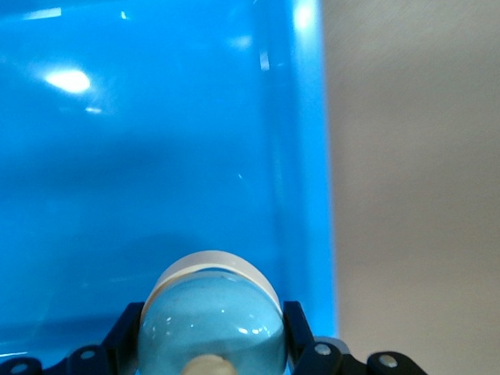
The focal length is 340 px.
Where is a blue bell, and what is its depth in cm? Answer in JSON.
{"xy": [213, 339], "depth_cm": 11.6}
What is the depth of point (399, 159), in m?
0.207
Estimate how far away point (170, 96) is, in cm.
19.2
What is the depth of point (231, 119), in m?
0.195
